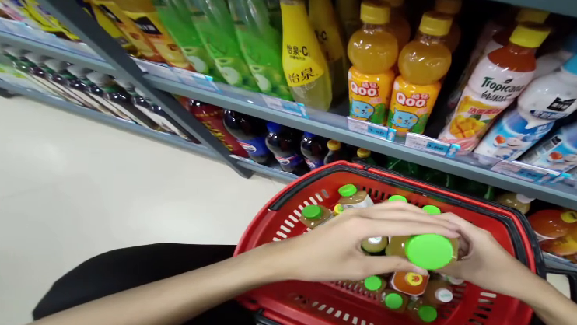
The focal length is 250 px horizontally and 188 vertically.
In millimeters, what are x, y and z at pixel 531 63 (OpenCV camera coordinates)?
(231, -135, 190)

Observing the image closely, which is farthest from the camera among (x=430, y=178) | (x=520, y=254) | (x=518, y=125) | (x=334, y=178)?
(x=334, y=178)

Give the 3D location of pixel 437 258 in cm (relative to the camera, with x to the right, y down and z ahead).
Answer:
(11.7, 10.6, 17.1)

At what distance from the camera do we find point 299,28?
0.333 meters

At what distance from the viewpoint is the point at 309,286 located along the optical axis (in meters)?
0.561

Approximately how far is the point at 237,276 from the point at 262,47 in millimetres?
361

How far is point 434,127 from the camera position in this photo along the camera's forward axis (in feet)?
1.252

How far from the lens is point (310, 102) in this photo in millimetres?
419

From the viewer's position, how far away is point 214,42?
1.368 feet

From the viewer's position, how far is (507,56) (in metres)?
0.197

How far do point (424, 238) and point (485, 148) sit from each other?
0.734 feet

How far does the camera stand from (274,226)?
1.641ft

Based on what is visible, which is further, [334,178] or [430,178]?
[334,178]

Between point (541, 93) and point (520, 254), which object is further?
point (520, 254)

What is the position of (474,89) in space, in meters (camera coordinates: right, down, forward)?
(0.198, -0.111, 0.232)

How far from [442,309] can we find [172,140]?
1.037 meters

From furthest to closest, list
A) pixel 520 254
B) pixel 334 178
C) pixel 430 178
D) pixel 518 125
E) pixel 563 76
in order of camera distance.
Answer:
pixel 334 178 → pixel 430 178 → pixel 520 254 → pixel 518 125 → pixel 563 76

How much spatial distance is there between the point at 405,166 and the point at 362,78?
0.929 ft

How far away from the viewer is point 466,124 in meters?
0.271

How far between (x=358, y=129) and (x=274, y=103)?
149mm

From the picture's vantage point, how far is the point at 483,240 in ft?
0.680

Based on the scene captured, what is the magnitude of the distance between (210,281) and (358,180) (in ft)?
1.259
